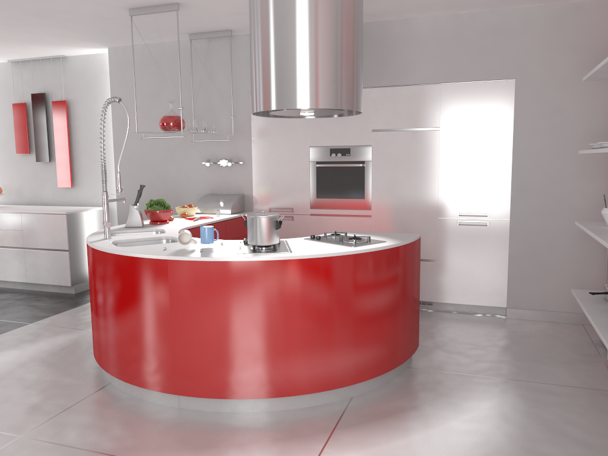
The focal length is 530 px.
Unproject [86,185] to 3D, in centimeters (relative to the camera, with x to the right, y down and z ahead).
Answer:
(-254, -50, 617)

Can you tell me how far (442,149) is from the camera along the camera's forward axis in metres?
4.61

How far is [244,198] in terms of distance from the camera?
17.4 feet

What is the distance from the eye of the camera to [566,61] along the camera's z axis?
422cm

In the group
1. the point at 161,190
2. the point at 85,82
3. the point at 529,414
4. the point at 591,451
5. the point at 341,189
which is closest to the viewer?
the point at 591,451

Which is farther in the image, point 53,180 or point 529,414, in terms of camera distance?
point 53,180

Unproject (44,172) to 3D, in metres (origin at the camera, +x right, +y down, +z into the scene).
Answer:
(-3.13, -0.67, 6.35)

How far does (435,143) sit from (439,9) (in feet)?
3.58

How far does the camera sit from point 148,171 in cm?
562

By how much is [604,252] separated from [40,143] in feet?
19.8

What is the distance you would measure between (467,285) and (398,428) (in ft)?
7.36

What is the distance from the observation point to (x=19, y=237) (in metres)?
5.71

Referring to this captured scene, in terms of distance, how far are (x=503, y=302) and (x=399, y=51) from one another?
238 cm

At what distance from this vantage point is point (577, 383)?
3.24 meters

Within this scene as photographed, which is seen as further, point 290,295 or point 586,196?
point 586,196

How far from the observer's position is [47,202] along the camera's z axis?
21.0ft

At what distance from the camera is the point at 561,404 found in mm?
2977

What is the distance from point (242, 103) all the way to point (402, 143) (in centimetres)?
163

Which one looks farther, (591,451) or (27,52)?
(27,52)

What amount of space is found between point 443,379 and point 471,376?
0.19 meters

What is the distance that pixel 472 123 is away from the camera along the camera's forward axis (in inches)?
177

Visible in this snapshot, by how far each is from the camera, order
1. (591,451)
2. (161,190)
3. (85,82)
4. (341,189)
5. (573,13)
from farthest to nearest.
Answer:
(85,82) > (161,190) > (341,189) > (573,13) > (591,451)

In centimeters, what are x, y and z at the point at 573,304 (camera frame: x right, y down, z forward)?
(226, 64, 442)
